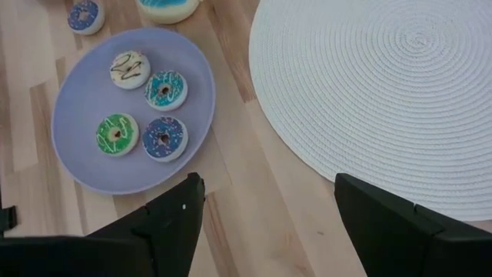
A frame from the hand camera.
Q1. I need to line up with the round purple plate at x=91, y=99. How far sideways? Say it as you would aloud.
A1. twenty centimetres left

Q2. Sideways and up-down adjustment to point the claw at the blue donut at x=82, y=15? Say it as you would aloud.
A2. twenty-three centimetres left and nine centimetres up

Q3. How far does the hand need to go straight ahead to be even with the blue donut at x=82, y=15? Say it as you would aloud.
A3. twenty-eight centimetres

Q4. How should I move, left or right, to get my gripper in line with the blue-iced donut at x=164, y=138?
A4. left

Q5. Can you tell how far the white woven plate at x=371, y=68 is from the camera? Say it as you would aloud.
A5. twenty-seven centimetres

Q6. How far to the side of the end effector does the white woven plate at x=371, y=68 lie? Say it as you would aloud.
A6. twelve centimetres right

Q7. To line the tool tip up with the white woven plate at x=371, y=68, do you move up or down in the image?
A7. up

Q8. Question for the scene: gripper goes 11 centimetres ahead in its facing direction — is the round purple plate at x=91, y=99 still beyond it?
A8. yes

